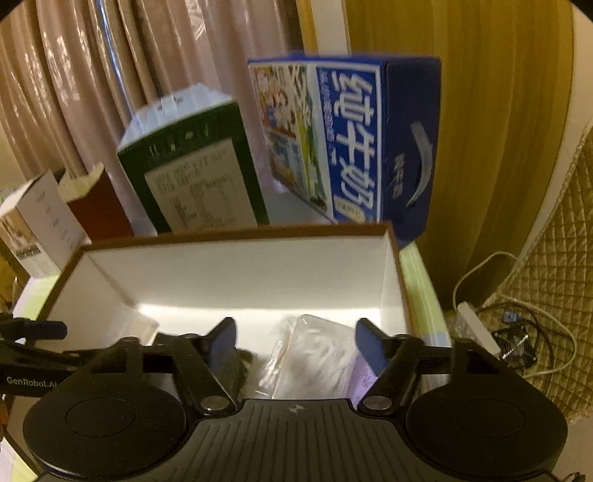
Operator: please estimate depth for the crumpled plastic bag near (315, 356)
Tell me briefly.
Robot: Roughly 24.1 cm from the viewpoint.
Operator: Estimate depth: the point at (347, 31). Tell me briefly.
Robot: About 27.8 cm.
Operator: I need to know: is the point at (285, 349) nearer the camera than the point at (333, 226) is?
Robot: Nope.
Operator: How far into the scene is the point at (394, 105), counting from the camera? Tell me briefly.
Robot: About 20.0 cm.
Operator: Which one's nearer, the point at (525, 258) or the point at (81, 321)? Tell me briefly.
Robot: Closer: the point at (81, 321)
